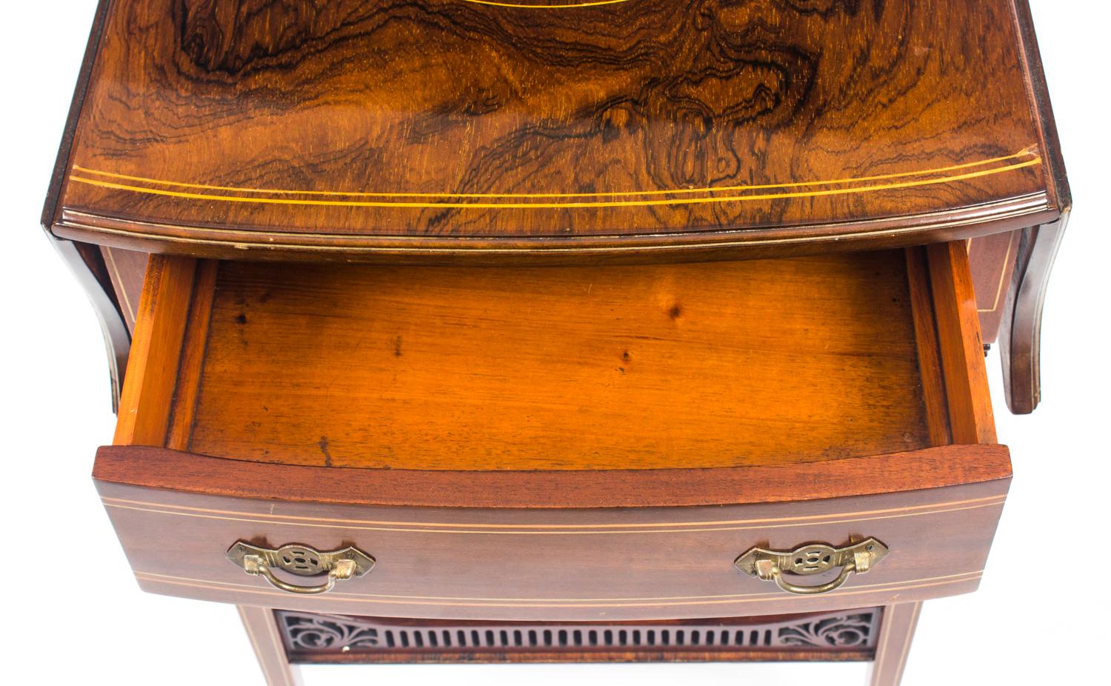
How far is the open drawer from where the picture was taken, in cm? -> 126.0 cm
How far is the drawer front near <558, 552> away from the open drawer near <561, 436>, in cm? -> 13.6 cm
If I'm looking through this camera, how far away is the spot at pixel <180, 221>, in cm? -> 116.7 cm
